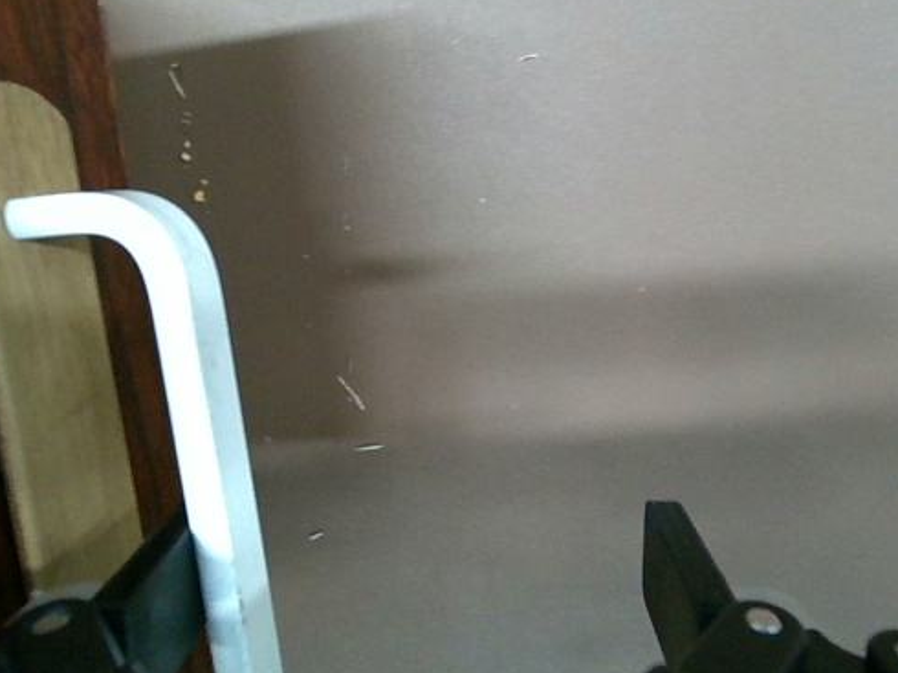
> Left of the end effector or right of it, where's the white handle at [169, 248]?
left
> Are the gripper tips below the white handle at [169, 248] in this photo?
yes
